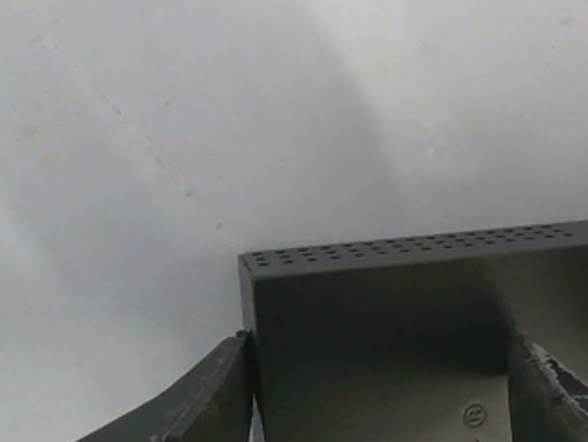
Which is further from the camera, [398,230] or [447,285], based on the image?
[398,230]

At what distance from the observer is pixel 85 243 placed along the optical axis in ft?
0.50

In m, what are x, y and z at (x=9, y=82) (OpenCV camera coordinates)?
(-0.053, -0.026, 0.145)

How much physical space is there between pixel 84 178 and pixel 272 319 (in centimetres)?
4.8

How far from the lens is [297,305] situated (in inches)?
5.31

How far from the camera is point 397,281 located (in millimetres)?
137

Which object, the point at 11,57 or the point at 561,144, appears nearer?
the point at 11,57

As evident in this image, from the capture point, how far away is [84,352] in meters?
0.15

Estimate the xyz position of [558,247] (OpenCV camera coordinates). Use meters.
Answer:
(0.056, 0.005, 0.143)

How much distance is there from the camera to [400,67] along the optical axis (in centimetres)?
15.7

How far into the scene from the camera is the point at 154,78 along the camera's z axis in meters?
0.15

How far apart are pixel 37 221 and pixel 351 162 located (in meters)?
0.07

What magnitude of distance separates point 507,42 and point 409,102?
27 mm

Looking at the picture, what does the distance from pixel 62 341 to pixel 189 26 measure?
0.228ft

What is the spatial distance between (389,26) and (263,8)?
27 mm

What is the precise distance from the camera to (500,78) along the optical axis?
16.2cm

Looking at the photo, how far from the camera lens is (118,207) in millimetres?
151

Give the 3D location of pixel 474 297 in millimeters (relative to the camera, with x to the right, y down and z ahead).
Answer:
(37, 16, 141)

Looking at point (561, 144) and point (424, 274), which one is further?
point (561, 144)

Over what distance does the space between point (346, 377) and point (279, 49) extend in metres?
0.07

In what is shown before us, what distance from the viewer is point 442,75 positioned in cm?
15.9
